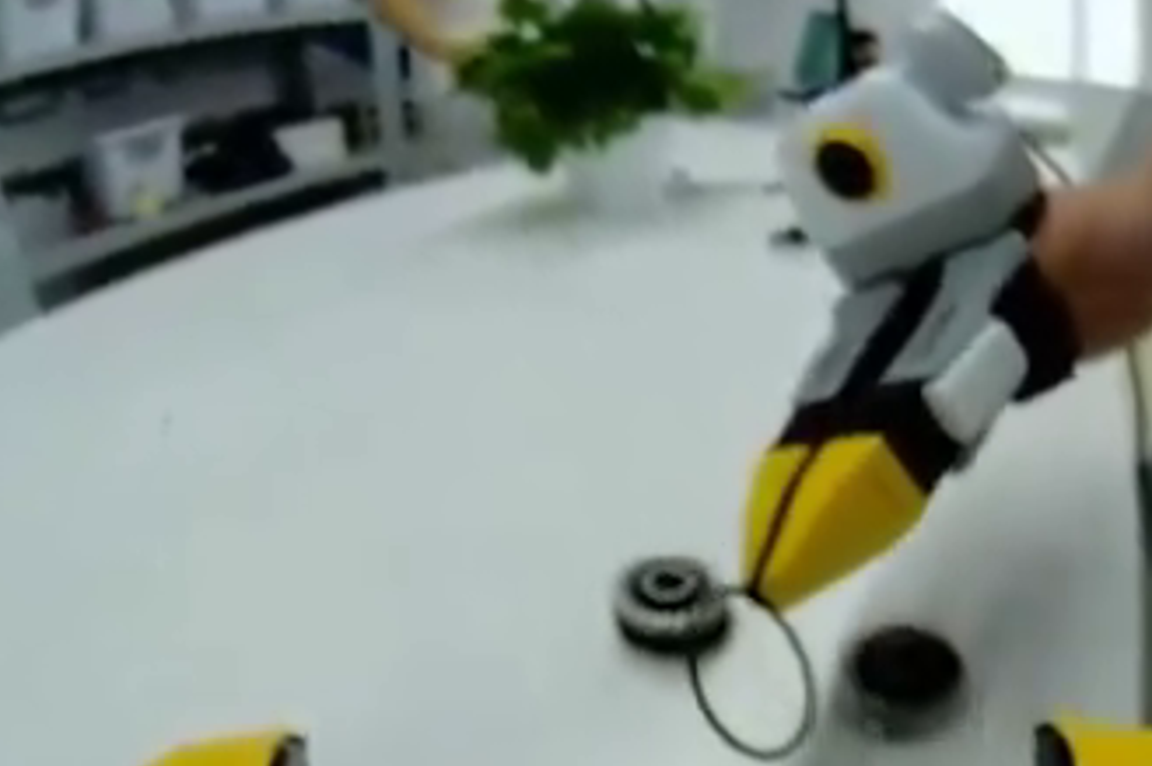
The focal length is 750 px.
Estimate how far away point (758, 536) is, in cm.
19.8
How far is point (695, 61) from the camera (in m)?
0.863
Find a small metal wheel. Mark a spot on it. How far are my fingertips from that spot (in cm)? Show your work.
Where the fingertips would meet: pixel (680, 744), depth ~ 11.6 cm
Small metal wheel: pixel (667, 603), depth ~ 25.6 cm
Forward = object depth - fingertip depth = 25.6 - 11.6 = 14.0 cm
Right of the fingertips ~ -0.1 cm
Down from the fingertips ~ 1.5 cm
Straight-line distance = sqrt(forward**2 + right**2 + down**2) = sqrt(14.0**2 + (-0.1)**2 + 1.5**2) = 14.1 cm
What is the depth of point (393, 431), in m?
0.424
